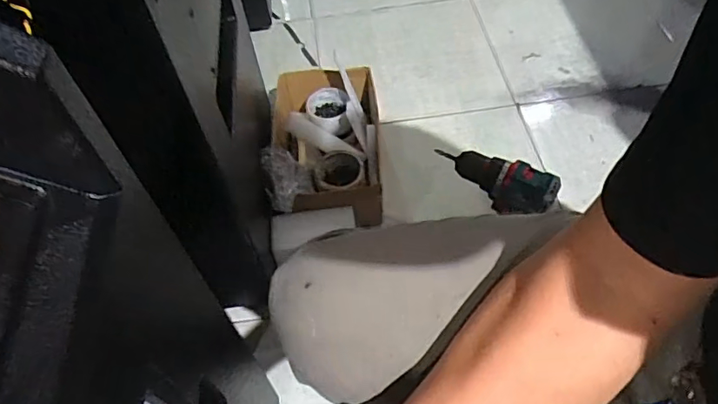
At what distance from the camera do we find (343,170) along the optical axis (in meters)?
0.94

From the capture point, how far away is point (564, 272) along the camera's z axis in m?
0.31

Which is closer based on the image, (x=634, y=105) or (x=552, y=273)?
(x=552, y=273)

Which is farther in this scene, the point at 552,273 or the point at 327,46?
the point at 327,46

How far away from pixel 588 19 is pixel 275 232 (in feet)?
3.30

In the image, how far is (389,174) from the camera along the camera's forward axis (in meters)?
1.01

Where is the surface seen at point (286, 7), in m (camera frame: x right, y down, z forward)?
(-0.181, -0.484, 1.335)

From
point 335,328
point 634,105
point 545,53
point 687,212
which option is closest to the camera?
point 687,212

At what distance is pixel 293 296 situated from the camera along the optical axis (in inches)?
14.60

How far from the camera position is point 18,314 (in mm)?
288

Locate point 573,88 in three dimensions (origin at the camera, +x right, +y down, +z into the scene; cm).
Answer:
(47.0, -24.9, 117.6)

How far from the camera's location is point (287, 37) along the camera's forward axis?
4.322 feet

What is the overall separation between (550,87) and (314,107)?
0.53 metres

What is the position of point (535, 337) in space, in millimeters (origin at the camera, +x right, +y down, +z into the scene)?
(99, 76, 301)

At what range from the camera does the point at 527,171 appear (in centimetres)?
72.7

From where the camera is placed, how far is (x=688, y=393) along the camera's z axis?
1.144 feet

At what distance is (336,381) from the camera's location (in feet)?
1.19

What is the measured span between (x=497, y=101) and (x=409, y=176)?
298mm

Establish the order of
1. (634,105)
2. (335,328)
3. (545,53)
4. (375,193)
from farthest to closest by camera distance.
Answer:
1. (545,53)
2. (634,105)
3. (375,193)
4. (335,328)

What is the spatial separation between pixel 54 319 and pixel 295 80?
0.83 meters

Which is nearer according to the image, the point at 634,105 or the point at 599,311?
the point at 599,311

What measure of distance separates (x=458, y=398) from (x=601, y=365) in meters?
0.08

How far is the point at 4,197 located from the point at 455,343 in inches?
11.02
